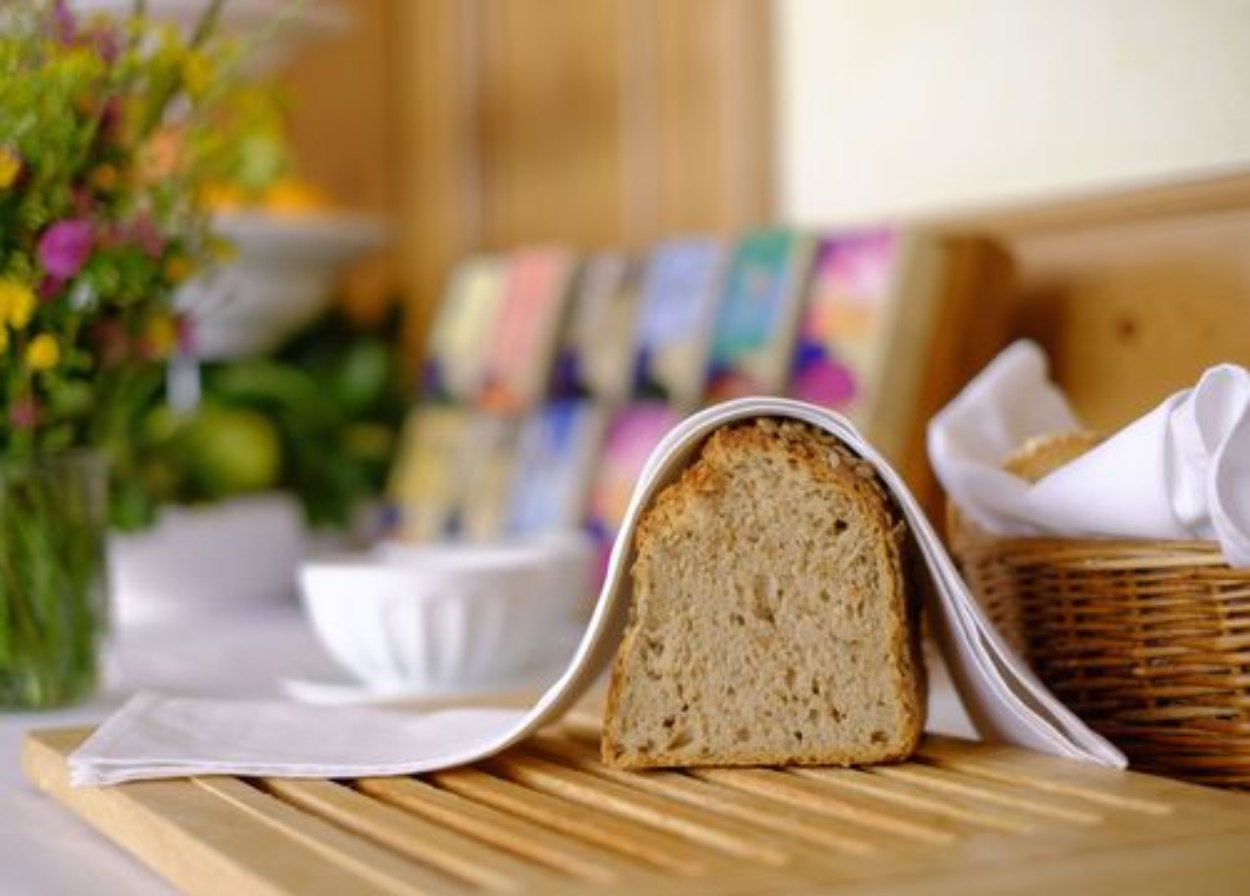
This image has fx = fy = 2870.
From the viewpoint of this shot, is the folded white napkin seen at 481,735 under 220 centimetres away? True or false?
true
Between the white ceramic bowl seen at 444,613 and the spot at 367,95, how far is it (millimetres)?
roughly 1023 millimetres
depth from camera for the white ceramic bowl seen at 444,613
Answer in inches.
roughly 51.0 inches
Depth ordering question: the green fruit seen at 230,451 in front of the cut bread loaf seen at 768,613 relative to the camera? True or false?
false
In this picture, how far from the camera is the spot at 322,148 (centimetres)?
roughly 228.4 centimetres
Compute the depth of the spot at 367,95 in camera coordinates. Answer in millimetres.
roughly 2249 millimetres
